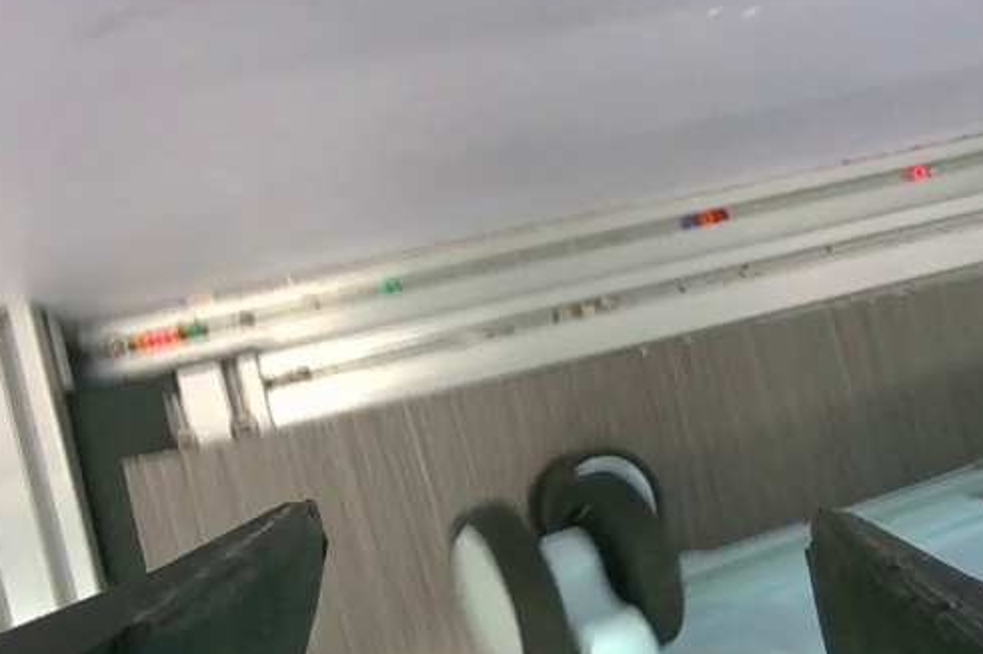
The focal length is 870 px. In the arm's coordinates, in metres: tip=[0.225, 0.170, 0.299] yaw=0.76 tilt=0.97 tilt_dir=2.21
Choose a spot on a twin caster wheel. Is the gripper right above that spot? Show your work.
Twin caster wheel: at (545, 581)
Spot straight below the gripper: (507, 519)
Error right in the image ≈ 0.009 m
Error up in the image ≈ -0.017 m
Image right, in the arm's axes = (cos(yaw), sin(yaw)) = (cos(0.76), sin(0.76)) = (0.725, 0.689)
Image up, in the arm's axes = (-sin(yaw), cos(yaw)) = (-0.689, 0.725)
Move = error right × image right + error up × image up = 0.009 × (0.725, 0.689) + (-0.017) × (-0.689, 0.725) = (0.018, -0.006) m
New position = tip + move = (0.225, 0.170) + (0.018, -0.006) = (0.243, 0.164) m
Length of the move = √(0.018² + (-0.006)²) = 0.019 m
Lined up (within 0.02 m)? 0.019 < 0.02, so yes
